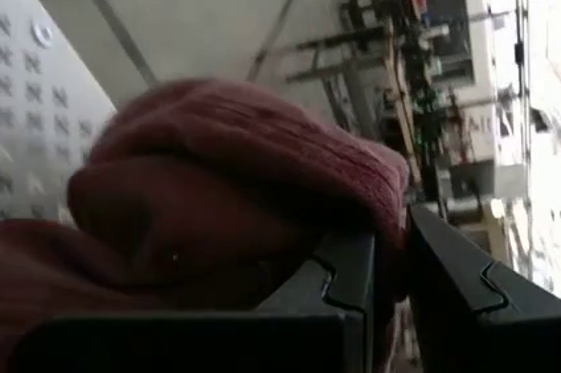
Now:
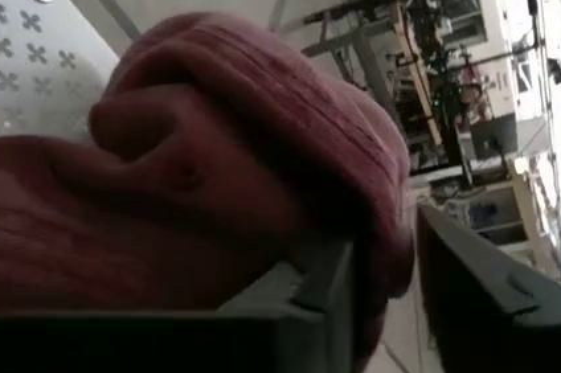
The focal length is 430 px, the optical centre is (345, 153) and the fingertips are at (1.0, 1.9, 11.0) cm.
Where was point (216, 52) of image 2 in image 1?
[206, 116]
